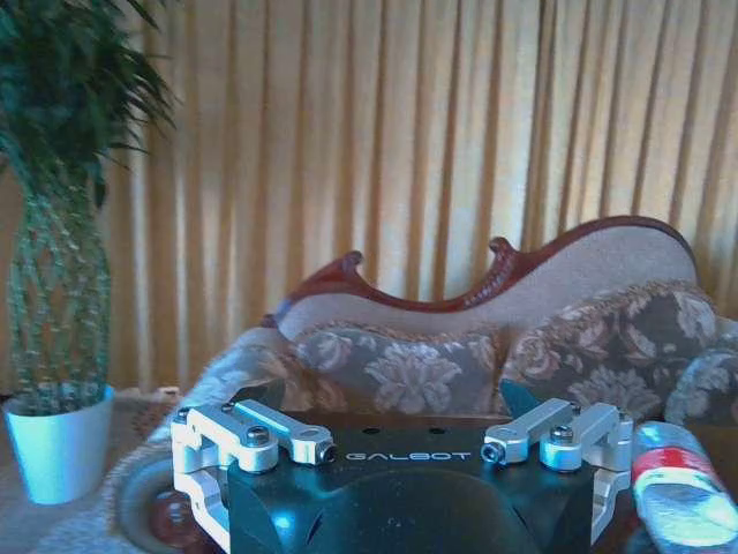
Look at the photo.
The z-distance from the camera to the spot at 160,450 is 0.86 m.
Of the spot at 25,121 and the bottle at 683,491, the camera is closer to the bottle at 683,491.
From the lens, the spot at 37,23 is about 1.34 m away.
